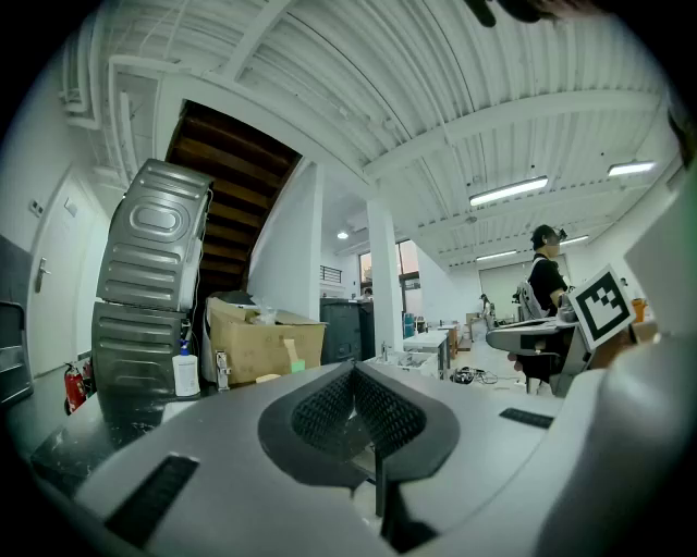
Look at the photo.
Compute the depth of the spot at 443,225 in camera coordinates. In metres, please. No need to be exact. roughly 3.0 m
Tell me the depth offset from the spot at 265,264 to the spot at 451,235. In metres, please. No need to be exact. roughly 1.6 m
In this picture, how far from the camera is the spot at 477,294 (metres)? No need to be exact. roughly 5.3 m
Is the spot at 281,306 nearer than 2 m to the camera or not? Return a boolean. true
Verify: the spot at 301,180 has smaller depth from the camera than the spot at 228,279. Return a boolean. true
